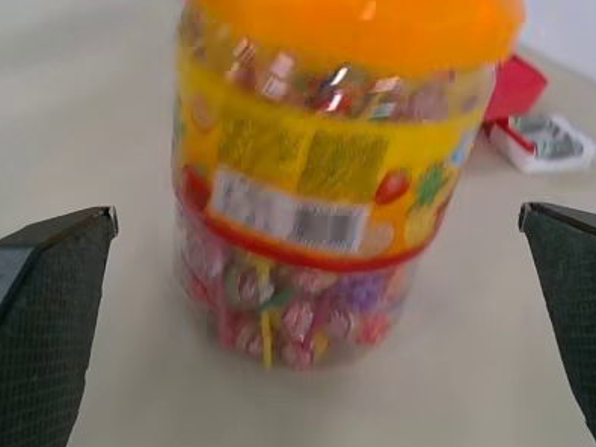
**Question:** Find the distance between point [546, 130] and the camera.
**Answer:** 0.543 m from the camera.

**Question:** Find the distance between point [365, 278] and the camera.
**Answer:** 0.283 m from the camera.

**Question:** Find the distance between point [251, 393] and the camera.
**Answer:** 0.305 m from the camera.

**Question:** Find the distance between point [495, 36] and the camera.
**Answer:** 0.220 m from the camera.

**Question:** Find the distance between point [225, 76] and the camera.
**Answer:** 0.222 m from the camera.

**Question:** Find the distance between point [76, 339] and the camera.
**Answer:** 0.084 m from the camera.

